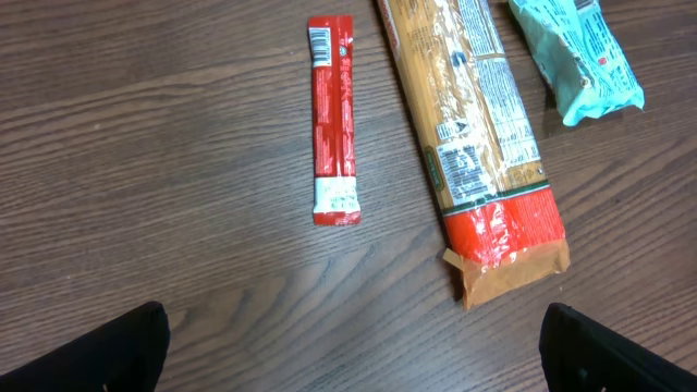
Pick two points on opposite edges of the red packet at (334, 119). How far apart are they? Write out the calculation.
Actual size ≈ 2.9 cm
Edge pixels: (312, 120), (353, 119)
Apparent size = sqrt((353 - 312)^2 + (120 - 119)^2) = 41 px
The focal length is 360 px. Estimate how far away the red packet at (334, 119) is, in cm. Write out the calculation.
Distance from the camera = focal length * actual size / apparent size = 360 * 2.9 / 41 = 25.5 cm
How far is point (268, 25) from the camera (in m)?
0.27
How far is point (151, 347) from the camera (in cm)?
8.7
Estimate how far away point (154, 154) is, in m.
0.24
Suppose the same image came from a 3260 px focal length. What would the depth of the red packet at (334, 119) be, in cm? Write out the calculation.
Distance from the camera = focal length * actual size / apparent size = 3260 * 2.9 / 41 = 230.6 cm
